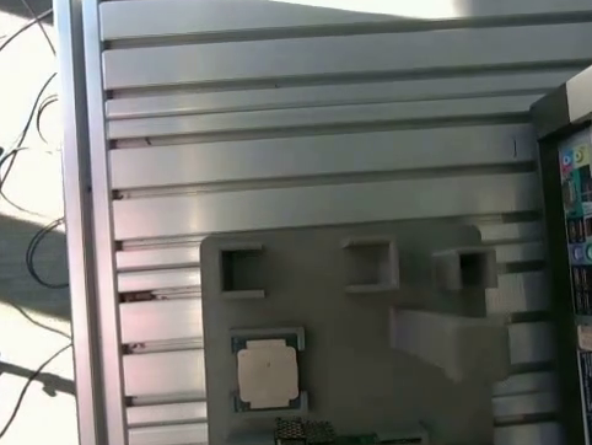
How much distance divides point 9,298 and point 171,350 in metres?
1.005

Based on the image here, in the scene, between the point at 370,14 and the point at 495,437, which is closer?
the point at 495,437

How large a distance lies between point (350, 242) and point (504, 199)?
14.1 centimetres

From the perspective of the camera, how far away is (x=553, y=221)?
376 mm

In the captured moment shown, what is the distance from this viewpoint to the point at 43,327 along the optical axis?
1152 mm

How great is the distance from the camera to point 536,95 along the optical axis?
405 millimetres

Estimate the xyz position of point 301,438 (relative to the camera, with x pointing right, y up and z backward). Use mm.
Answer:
(2, -65, -143)

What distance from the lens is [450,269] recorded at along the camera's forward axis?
344 millimetres

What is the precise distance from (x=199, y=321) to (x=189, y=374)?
0.041 metres

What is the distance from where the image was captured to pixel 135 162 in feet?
1.236

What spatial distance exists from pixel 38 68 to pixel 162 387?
1.149m

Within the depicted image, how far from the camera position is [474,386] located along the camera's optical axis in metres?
0.371

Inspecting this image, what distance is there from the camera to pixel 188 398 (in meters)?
0.360

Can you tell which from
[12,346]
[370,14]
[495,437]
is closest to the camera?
[495,437]

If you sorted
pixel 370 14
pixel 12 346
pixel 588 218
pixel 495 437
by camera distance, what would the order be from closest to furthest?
pixel 588 218 → pixel 495 437 → pixel 370 14 → pixel 12 346

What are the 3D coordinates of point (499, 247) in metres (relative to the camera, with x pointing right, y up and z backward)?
(0.161, -0.020, -0.390)

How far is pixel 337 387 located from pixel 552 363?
6.77 inches

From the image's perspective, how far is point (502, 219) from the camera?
1.291 feet

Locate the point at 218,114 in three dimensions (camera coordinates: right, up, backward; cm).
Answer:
(-6.2, 8.4, -38.5)

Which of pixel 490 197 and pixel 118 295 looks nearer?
pixel 118 295

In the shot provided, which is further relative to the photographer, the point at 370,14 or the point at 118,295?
the point at 370,14

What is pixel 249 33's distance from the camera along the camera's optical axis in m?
0.397

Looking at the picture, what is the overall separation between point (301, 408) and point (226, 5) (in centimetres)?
31.8
